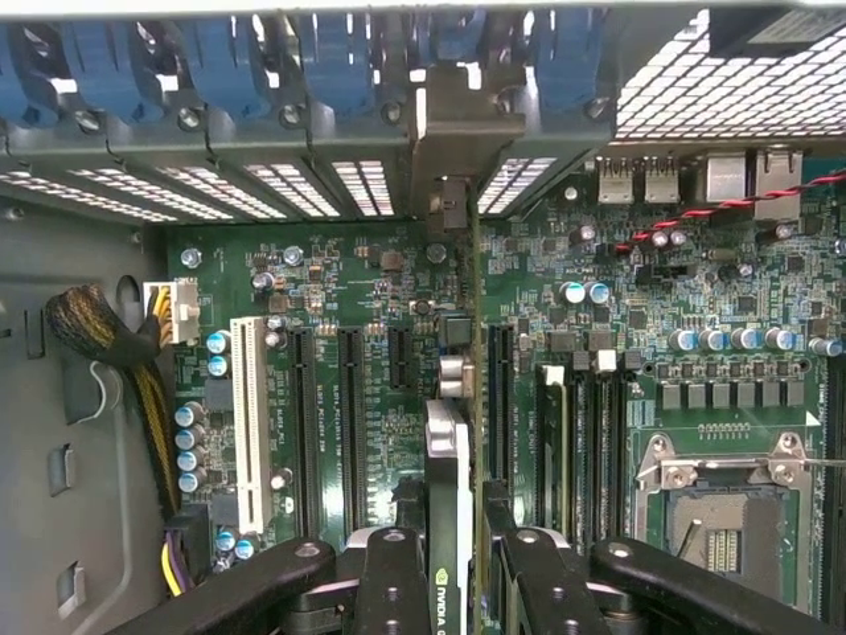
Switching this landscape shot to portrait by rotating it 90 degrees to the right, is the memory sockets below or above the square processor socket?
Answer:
Above.
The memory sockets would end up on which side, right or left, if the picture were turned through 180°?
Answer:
Left.
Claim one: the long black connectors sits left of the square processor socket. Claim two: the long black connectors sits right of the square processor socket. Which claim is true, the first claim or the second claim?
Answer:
The first claim.
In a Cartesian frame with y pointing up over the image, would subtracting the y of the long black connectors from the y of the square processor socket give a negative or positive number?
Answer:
Negative.
